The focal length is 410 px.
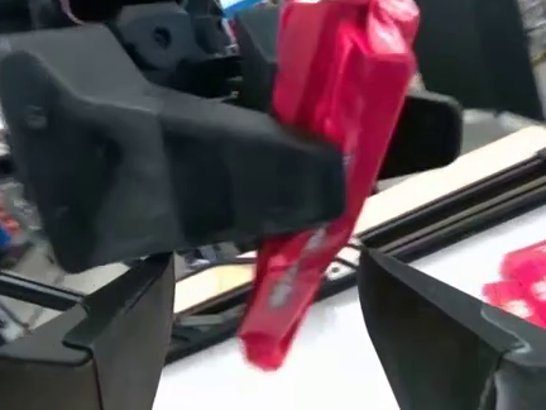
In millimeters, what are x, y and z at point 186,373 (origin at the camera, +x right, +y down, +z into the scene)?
(-98, 189, 454)

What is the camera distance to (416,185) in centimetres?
60.8

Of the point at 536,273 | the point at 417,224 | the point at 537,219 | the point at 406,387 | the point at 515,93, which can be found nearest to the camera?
the point at 406,387

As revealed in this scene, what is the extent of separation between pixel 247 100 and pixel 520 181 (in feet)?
1.526

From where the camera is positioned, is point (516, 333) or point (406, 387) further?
point (406, 387)

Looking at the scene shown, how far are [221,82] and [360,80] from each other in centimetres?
8.0

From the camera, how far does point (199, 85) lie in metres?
0.136

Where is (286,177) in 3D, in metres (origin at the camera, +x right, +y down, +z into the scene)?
(0.002, -0.005, 0.068)

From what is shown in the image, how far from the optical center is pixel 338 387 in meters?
0.360

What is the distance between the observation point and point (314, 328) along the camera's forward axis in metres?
0.438

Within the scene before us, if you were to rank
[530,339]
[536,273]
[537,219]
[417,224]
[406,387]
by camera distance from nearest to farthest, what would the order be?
[530,339], [406,387], [536,273], [537,219], [417,224]

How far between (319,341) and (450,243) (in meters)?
0.181

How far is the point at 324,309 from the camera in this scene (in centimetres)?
45.8

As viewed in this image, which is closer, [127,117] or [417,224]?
[127,117]

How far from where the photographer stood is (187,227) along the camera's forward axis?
0.272ft

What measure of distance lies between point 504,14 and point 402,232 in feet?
7.465

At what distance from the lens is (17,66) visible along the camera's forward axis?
85 millimetres

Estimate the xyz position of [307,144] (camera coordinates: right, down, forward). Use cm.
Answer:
(0.5, -1.0, 6.7)

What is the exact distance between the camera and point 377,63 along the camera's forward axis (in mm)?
67

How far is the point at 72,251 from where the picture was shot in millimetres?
99

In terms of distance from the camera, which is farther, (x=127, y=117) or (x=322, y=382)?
(x=322, y=382)

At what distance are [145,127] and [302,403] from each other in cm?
34.0

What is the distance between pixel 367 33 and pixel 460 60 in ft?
9.410
